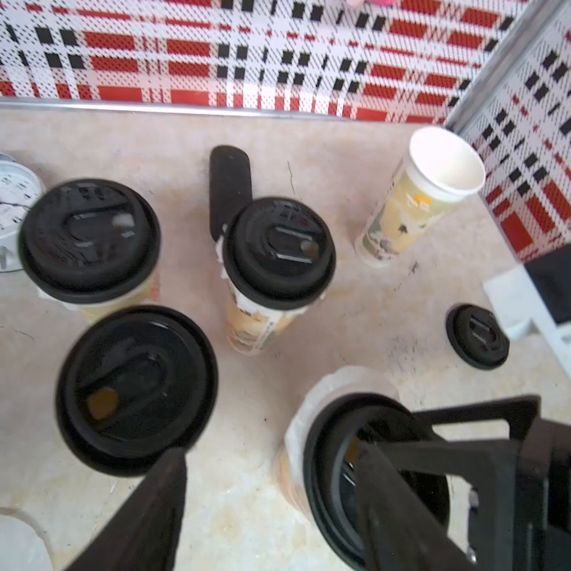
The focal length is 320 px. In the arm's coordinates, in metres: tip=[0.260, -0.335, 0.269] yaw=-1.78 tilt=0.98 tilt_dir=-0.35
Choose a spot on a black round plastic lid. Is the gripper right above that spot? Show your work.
Black round plastic lid: pixel (478, 339)
Going straight down, the gripper lands at: (216, 467)
Gap right in the picture ≈ 0.341 m
Gap up in the picture ≈ 0.143 m
Picture right, in the arm's axes = (cos(yaw), sin(yaw)) = (cos(-1.78), sin(-1.78)) = (-0.208, -0.978)
Picture up, in the arm's axes = (-sin(yaw), cos(yaw)) = (0.978, -0.208)
Move = gap right · picture right + gap up · picture up = 0.341 · (-0.208, -0.978) + 0.143 · (0.978, -0.208) = (0.069, -0.363) m
Target = tip + move = (0.260, -0.335) + (0.069, -0.363) = (0.329, -0.698) m
Length of the move = √(0.069² + (-0.363)²) = 0.369 m
Lined up (within 0.02 m)? 0.369 ≥ 0.02, so no
